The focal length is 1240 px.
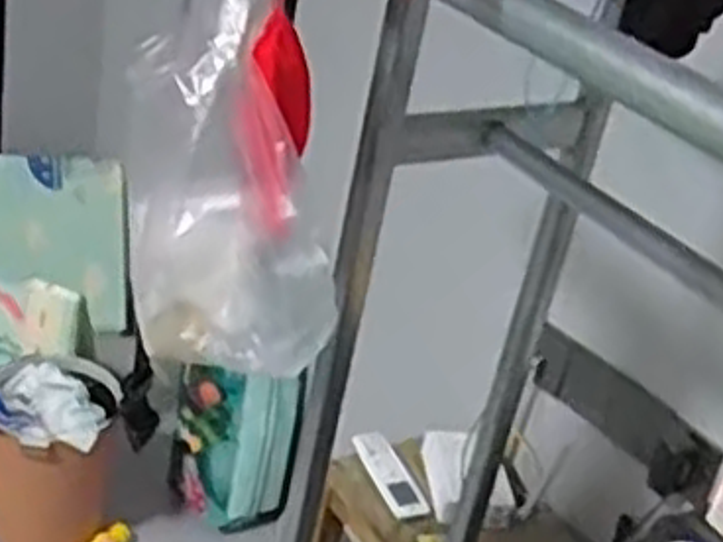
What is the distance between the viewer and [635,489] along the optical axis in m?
1.703

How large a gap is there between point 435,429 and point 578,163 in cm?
69.6

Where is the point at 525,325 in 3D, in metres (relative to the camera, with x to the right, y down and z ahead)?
(0.178, 0.059, 1.372)

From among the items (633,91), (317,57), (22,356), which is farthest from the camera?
(22,356)

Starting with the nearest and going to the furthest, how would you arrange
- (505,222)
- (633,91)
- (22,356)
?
(633,91), (505,222), (22,356)

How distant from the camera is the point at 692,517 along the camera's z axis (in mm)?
1528

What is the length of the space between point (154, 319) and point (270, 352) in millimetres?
130

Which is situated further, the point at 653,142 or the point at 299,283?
the point at 653,142

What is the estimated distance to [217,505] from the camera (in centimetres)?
238.7

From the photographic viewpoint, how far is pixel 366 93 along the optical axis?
3.565ft

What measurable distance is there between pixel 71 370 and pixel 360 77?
4.274 feet

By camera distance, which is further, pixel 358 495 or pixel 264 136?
pixel 358 495

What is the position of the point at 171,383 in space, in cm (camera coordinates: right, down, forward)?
(-36.7, 21.8, 237.6)

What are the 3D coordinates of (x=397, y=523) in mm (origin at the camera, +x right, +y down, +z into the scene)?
(50, 354, 1738)

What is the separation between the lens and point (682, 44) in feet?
3.860

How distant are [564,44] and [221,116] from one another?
0.368m

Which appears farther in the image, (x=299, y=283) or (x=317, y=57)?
(x=317, y=57)

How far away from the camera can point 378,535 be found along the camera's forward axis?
174.1 centimetres

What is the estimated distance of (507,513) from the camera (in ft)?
5.751

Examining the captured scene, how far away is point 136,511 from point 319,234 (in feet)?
5.434

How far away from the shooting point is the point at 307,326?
3.230 feet

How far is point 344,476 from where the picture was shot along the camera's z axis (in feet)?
5.829

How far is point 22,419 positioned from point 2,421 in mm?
39
